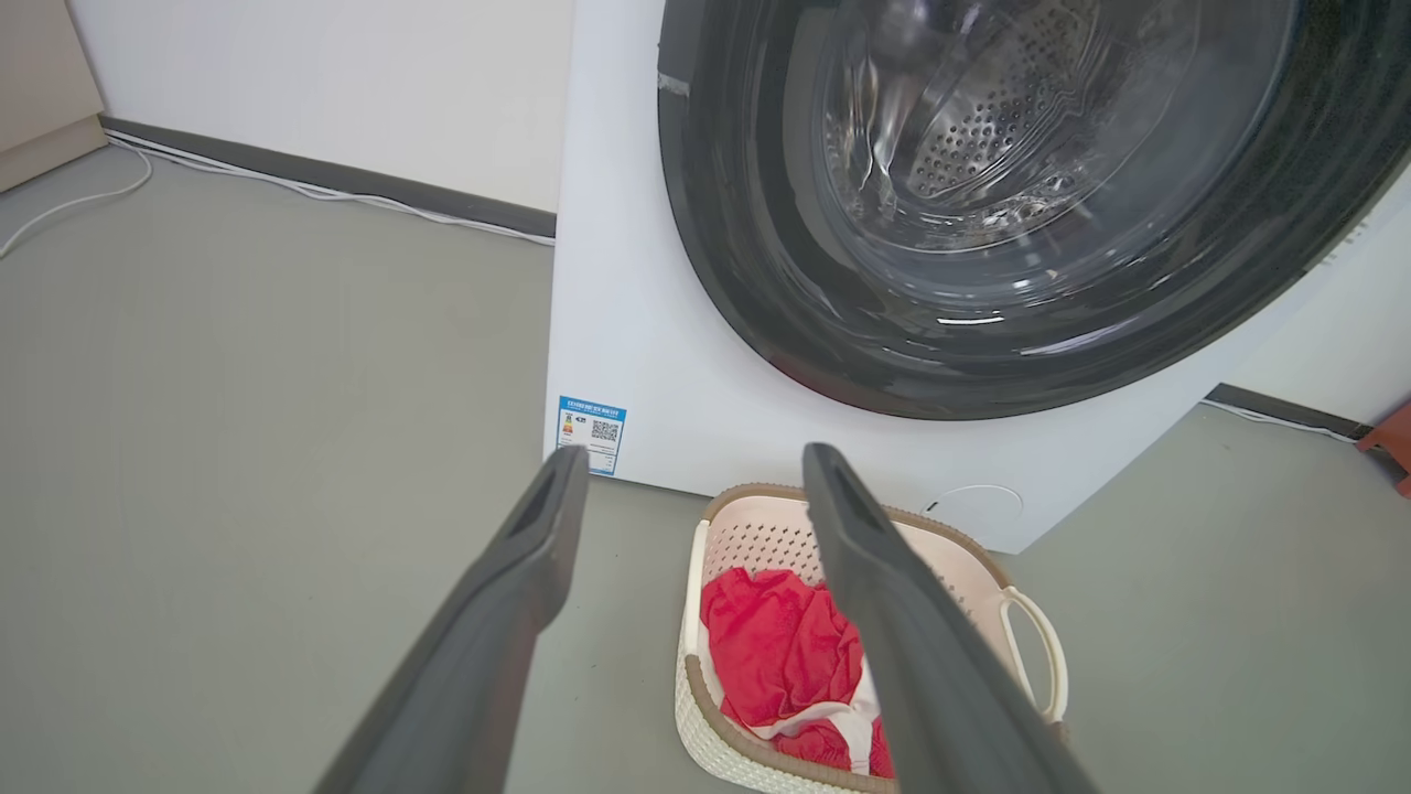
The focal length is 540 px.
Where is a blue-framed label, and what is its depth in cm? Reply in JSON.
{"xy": [590, 420], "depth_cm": 53.7}
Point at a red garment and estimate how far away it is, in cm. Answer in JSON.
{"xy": [786, 646], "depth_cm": 48.1}
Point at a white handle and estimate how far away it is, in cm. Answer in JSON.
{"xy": [1016, 597], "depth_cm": 45.0}
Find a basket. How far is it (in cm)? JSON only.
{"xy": [752, 530], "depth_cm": 50.3}
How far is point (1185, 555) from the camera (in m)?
0.734
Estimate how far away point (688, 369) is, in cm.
48.2
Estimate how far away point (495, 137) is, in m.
0.845
